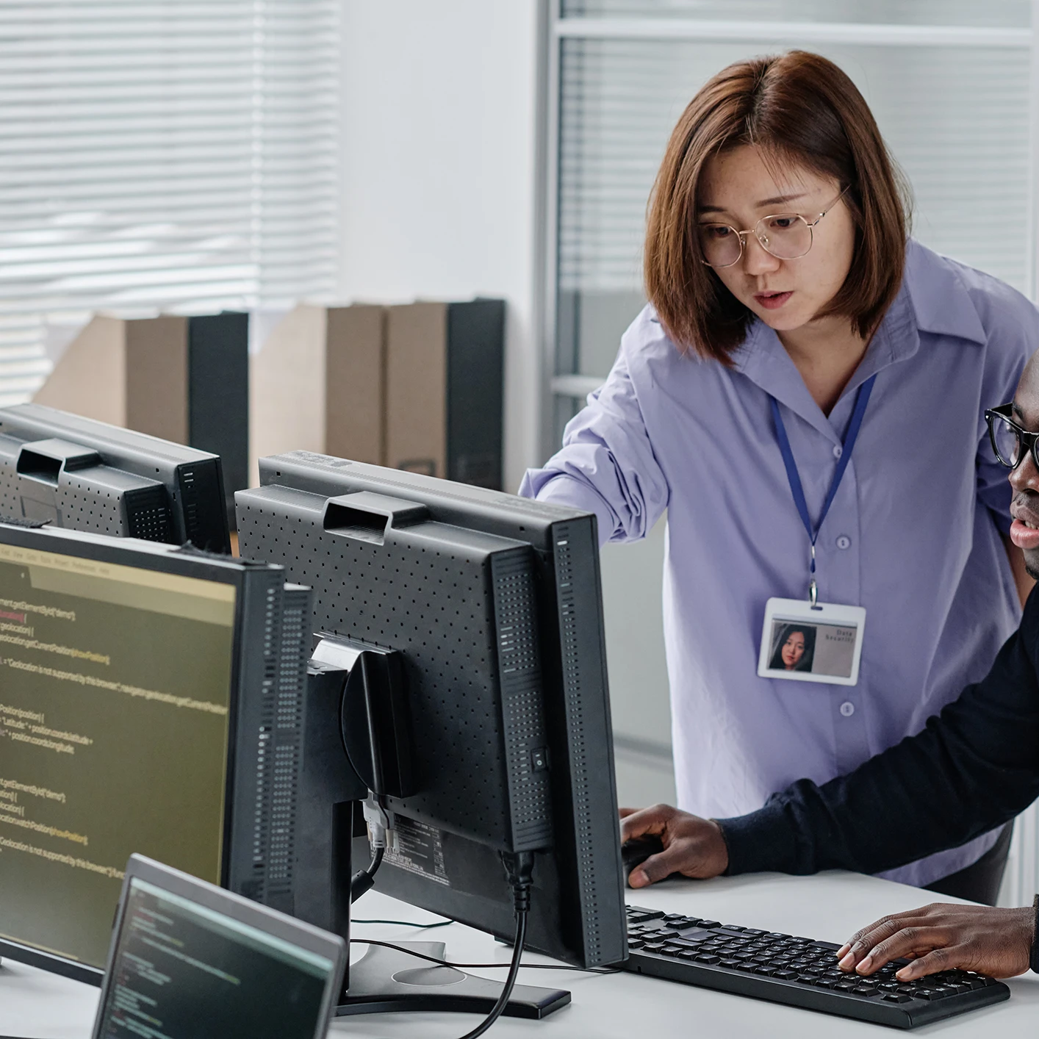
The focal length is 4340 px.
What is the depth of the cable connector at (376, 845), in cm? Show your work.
Edge pixels: (372, 792), (355, 901)
Real span ≈ 9.6 cm
Span in pixels = √((372 − 355)² + (901 − 792)²) = 110 px
Distance = focal length × real span / span in pixels = 4340 × 9.6 / 110 = 378.8 cm
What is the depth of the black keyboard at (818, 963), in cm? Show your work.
Edge pixels: (627, 922), (1006, 999)
Real span ≈ 33.6 cm
Span in pixels = √((1006 − 627)² + (999 − 922)²) = 387 px
Distance = focal length × real span / span in pixels = 4340 × 33.6 / 387 = 376.8 cm
